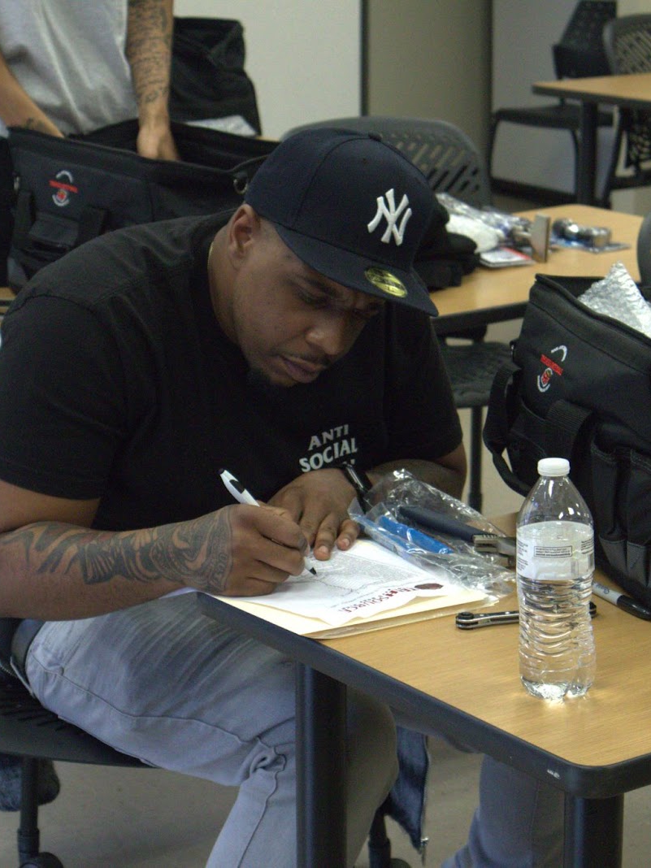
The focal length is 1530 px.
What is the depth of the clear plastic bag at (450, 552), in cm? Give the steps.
Endpoints: (367, 493), (514, 579)
Physical size: about 18.3 cm
Apparent size = sqrt((514 - 367)^2 + (579 - 493)^2) = 170 px
Distance from the camera = focal length * physical size / apparent size = 1530 * 18.3 / 170 = 164.7 cm
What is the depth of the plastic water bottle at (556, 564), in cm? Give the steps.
Endpoints: (553, 458), (557, 700)
Physical size: about 20.7 cm
Apparent size = sqrt((557 - 553)^2 + (700 - 458)^2) = 242 px
Distance from the camera = focal length * physical size / apparent size = 1530 * 20.7 / 242 = 130.9 cm
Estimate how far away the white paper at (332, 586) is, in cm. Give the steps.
Endpoints: (227, 601), (462, 587)
Physical size: about 23.2 cm
Apparent size = sqrt((462 - 227)^2 + (601 - 587)^2) = 235 px
Distance from the camera = focal length * physical size / apparent size = 1530 * 23.2 / 235 = 151.0 cm
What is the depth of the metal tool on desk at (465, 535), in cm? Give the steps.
Endpoints: (399, 507), (515, 553)
Physical size: about 13.3 cm
Apparent size = sqrt((515 - 399)^2 + (553 - 507)^2) = 125 px
Distance from the camera = focal length * physical size / apparent size = 1530 * 13.3 / 125 = 162.8 cm
